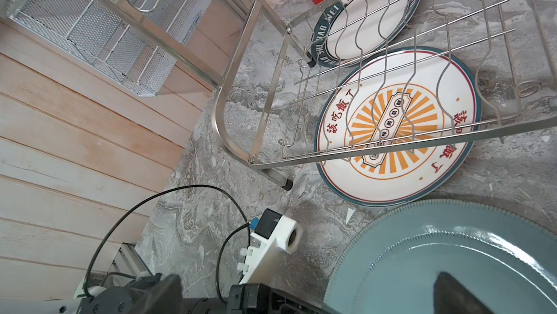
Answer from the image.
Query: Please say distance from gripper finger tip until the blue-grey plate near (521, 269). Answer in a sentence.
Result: The straight-line distance between the gripper tips and the blue-grey plate near (521, 269) is 19.5 cm.
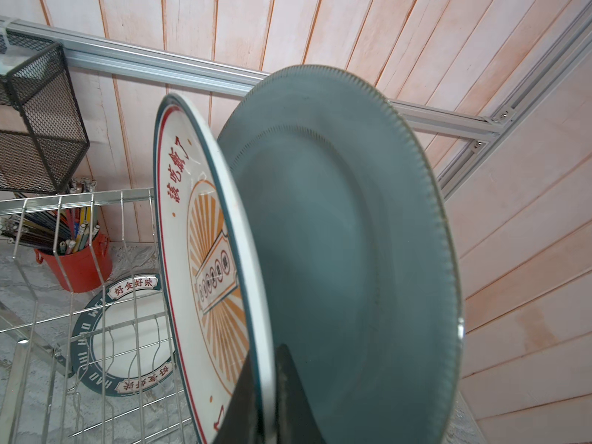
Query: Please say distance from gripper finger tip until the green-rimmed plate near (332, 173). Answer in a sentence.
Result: The straight-line distance between the gripper tips and the green-rimmed plate near (332, 173) is 7.9 cm.
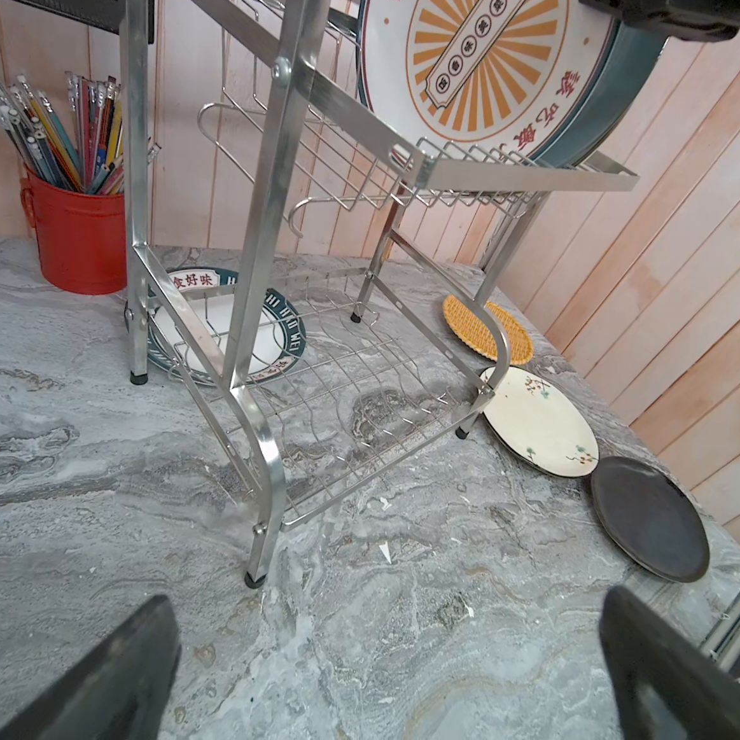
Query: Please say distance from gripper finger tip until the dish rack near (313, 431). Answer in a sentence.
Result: The straight-line distance between the gripper tips and the dish rack near (313, 431) is 39.3 cm.
